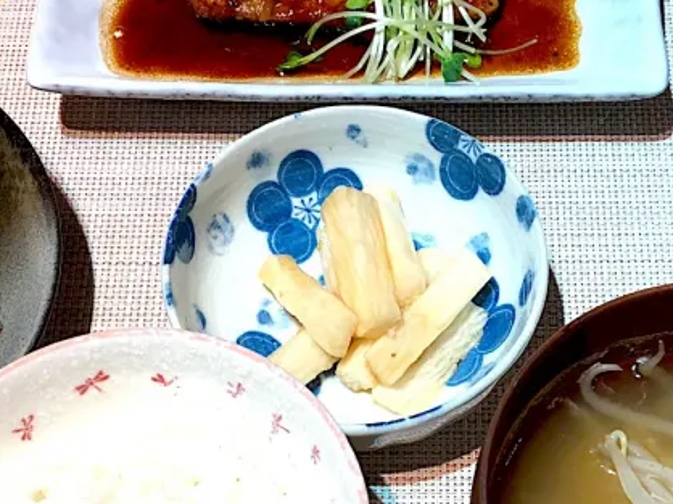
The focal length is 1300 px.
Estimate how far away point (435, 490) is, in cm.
35.5
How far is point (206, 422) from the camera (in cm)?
32.7
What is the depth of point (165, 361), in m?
0.32
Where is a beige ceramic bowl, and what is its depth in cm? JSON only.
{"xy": [90, 413], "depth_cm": 32.7}
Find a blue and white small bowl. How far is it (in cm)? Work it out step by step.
Pixel: (289, 219)
Opposite edges: (173, 216), (546, 268)
Span in the image = √((546 − 173)² + (268 − 216)²) = 377 px
Actual span ≈ 11.2 cm
Depth = focal length × actual span ÷ span in the image = 1300 × 11.2 ÷ 377 = 38.6 cm
